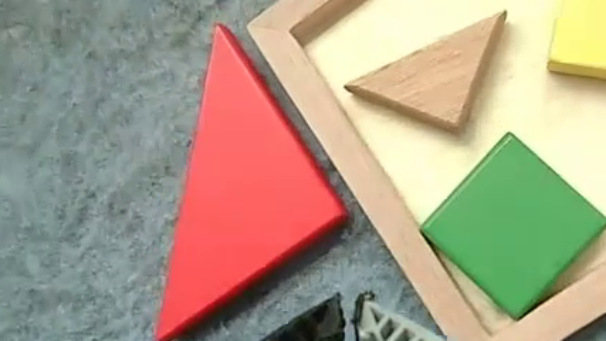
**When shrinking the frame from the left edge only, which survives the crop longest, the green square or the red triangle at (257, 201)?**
the green square

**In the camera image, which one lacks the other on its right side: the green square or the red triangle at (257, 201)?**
the green square

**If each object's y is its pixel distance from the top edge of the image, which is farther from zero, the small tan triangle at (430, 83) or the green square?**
the green square

